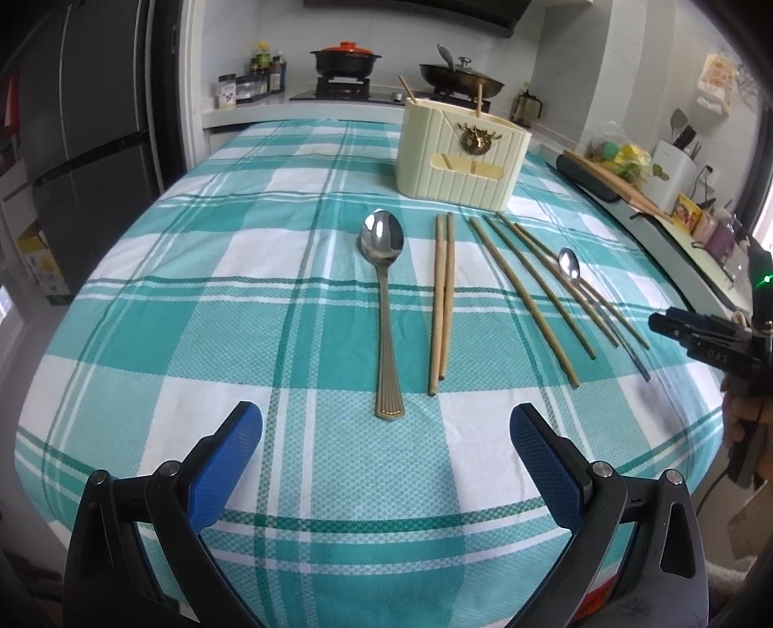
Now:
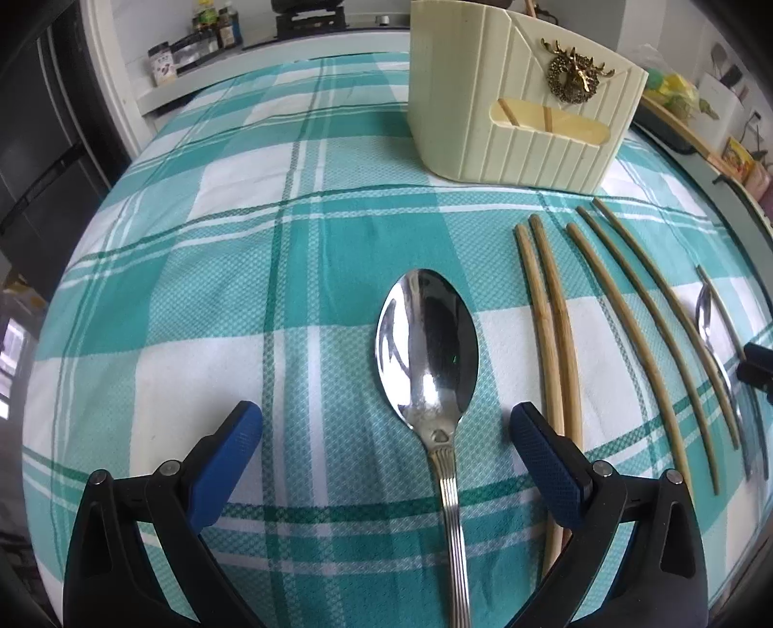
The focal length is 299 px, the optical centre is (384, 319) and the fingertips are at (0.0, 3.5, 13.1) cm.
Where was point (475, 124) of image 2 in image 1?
[423, 166]
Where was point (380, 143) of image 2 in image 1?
[376, 178]
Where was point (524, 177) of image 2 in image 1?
[451, 197]
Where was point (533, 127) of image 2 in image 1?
[455, 170]
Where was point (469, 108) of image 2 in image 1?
[420, 158]
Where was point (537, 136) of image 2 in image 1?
[457, 174]
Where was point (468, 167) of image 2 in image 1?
[419, 190]
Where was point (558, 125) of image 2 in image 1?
[476, 169]
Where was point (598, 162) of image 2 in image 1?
[498, 189]
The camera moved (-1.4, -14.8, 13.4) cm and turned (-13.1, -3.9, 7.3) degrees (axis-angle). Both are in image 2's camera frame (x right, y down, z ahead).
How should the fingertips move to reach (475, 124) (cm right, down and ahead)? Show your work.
Same point in image 1: (423, 166)
Lens distortion: large, but it mostly cancels out here
With the camera's turn undone = (423, 166) rotated by (13.1, 3.9, -7.3) degrees = (424, 58)
Shift in y = 58 - 124 = -66 px
Pixels from centre = 58 - 319 = -261 px
Depth = (focal length * move down - pixels from centre * move ahead) / shift = (299 * (-14.8) - (-261) * 13.4) / (-66) = (-4425.2 - (-3497.4)) / (-66) = -927.8 / (-66) = 14.1 cm
Right of the camera: about 5.3 cm
Down from the camera: about -11.4 cm
Offset = (right, down, depth) - fingertips = (5.3, -11.4, 14.1) - (0.0, 3.5, 13.1) = (5.3, -14.9, 1.0) cm
Between the fingers? no
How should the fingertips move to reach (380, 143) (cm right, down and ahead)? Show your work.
Same point in image 1: (376, 178)
Lens distortion: large, but it mostly cancels out here
With the camera's turn undone = (376, 178) rotated by (13.1, 3.9, -7.3) degrees = (371, 84)
Shift in y = 84 - 143 = -59 px
Pixels from centre = 84 - 319 = -235 px
Depth = (focal length * move down - pixels from centre * move ahead) / shift = (299 * (-14.8) - (-235) * 13.4) / (-59) = (-4425.2 - (-3149)) / (-59) = -1276.2 / (-59) = 21.6 cm
Right of the camera: about -0.3 cm
Down from the camera: about -14.6 cm
Offset = (right, down, depth) - fingertips = (-0.3, -14.6, 21.6) - (0.0, 3.5, 13.1) = (-0.3, -18.1, 8.5) cm
Between the fingers? no
